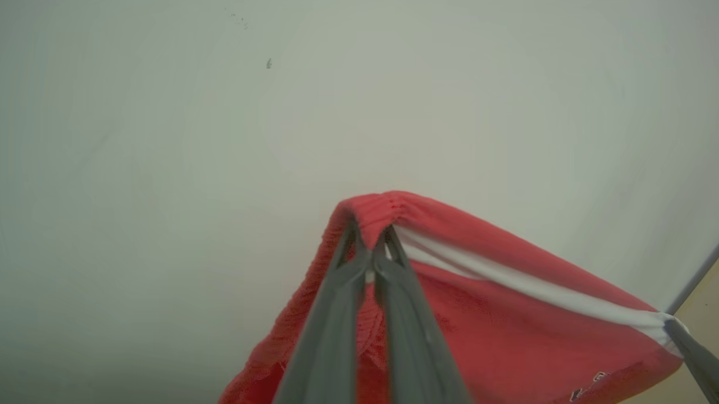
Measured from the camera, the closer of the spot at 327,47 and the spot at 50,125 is the spot at 50,125.
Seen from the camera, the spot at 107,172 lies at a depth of 24.3 cm.
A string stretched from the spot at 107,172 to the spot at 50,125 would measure 5.2 cm.
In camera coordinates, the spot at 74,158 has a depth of 22.2 cm.
